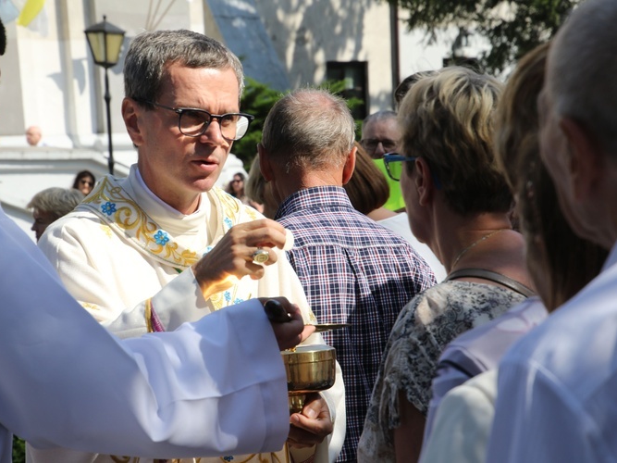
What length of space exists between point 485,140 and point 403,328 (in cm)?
47

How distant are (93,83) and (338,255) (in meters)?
12.3

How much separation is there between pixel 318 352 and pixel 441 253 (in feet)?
1.44

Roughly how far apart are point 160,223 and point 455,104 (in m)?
1.22

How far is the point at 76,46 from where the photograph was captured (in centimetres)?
1467

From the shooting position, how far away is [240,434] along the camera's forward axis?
2.28 m

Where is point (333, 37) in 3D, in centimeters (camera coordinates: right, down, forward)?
(59, -455, 2285)

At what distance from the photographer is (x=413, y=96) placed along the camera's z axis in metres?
2.27

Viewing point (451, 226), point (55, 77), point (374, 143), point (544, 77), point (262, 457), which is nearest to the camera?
point (544, 77)

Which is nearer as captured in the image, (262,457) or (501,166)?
(501,166)

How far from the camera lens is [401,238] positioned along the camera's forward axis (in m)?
3.66

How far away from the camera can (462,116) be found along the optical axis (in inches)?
87.4

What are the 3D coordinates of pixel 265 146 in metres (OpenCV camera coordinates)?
(-0.16, -0.32, 3.69)

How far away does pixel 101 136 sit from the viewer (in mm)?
14719

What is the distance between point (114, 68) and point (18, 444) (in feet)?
32.1

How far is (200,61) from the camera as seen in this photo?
3101 mm

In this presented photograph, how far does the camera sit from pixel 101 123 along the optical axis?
14.9 metres

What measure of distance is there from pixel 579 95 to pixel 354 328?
2.22 m

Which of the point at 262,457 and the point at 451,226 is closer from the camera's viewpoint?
the point at 451,226

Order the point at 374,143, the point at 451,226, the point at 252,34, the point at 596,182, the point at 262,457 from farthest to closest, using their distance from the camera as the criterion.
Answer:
the point at 252,34
the point at 374,143
the point at 262,457
the point at 451,226
the point at 596,182

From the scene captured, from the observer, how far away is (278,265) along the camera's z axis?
3.13 metres

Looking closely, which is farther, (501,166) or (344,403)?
(344,403)

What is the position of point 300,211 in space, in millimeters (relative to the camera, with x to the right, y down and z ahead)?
(-31, -73, 3580)
